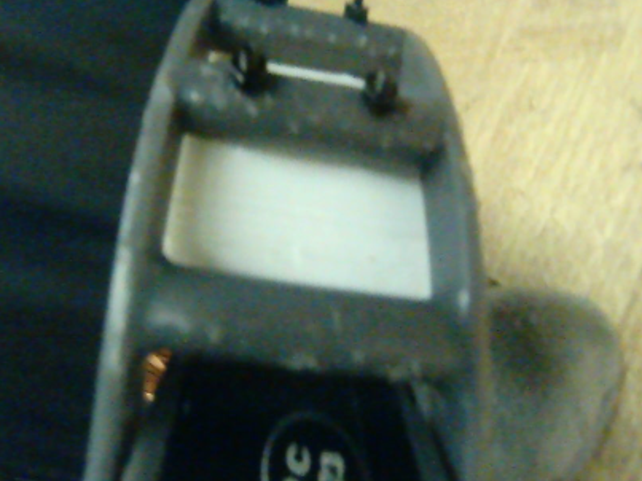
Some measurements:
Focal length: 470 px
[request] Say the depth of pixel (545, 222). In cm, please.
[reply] 10.6 cm
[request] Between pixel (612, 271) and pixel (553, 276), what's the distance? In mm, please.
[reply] 12 mm
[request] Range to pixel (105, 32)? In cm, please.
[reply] 59.5 cm
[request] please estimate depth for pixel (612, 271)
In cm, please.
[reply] 8.9 cm
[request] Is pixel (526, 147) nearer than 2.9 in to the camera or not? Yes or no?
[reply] no
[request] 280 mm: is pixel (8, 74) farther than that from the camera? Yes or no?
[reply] yes
